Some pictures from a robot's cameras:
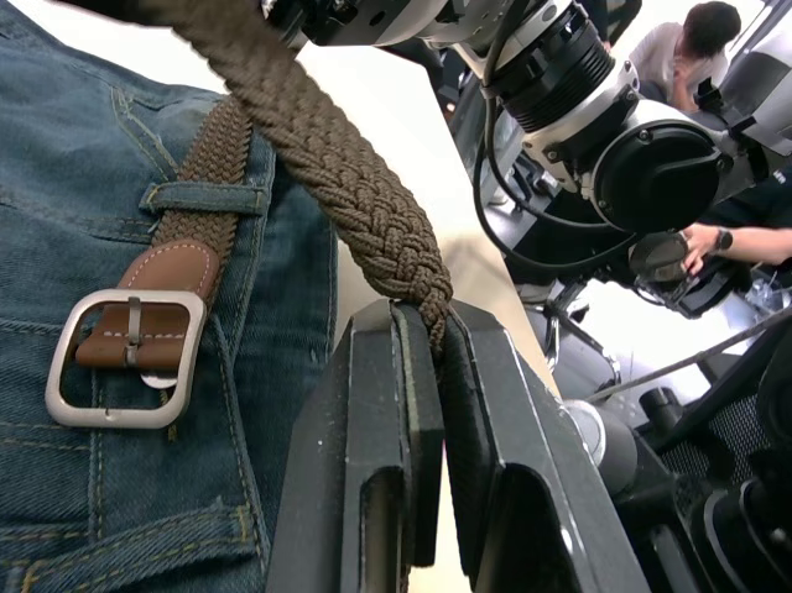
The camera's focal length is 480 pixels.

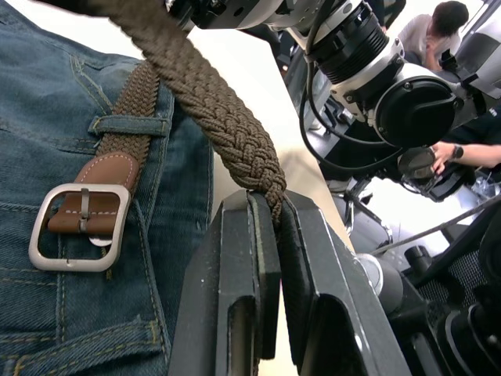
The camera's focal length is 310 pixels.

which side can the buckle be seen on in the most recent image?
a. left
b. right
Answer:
a
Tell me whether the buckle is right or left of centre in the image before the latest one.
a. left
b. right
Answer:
a
